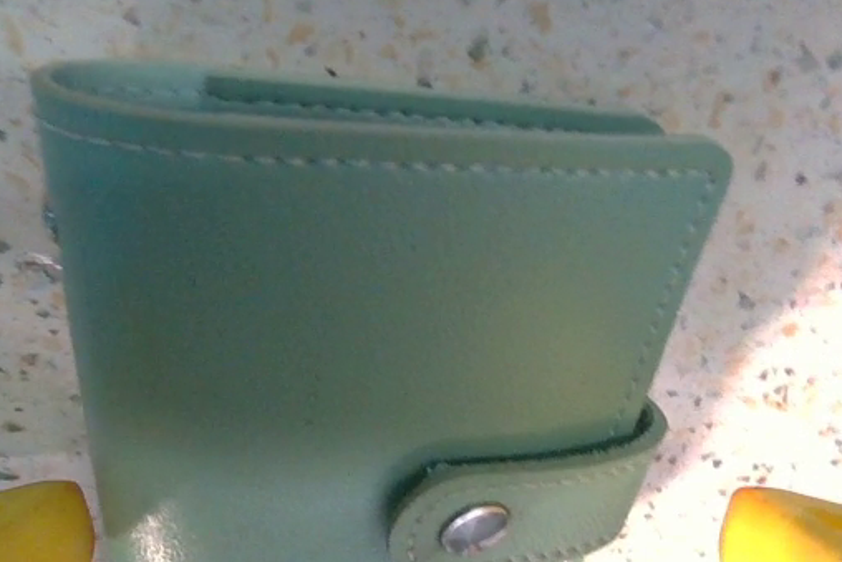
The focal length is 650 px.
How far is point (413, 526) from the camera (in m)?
0.084
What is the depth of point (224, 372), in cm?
7.1
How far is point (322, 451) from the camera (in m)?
0.079
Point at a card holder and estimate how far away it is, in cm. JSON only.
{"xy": [363, 367], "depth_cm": 7.3}
